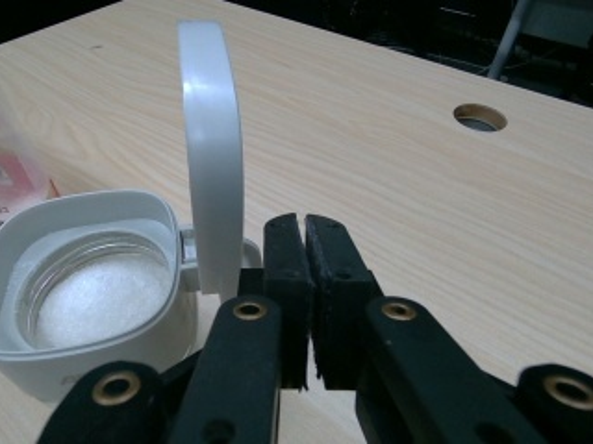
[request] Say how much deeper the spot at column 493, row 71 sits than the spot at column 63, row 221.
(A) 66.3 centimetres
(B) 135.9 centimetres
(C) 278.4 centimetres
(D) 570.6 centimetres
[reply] (B) 135.9 centimetres
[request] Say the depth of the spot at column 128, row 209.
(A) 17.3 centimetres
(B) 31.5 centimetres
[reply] (A) 17.3 centimetres
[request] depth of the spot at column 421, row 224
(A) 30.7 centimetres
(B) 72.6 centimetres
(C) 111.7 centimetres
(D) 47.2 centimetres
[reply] (A) 30.7 centimetres
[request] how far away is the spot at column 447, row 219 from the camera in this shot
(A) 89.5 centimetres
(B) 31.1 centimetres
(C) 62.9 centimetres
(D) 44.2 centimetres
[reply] (B) 31.1 centimetres
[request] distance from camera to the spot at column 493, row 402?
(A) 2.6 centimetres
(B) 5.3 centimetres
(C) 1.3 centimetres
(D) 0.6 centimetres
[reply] (B) 5.3 centimetres
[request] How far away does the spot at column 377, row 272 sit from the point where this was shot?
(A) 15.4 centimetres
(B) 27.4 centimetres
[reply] (B) 27.4 centimetres
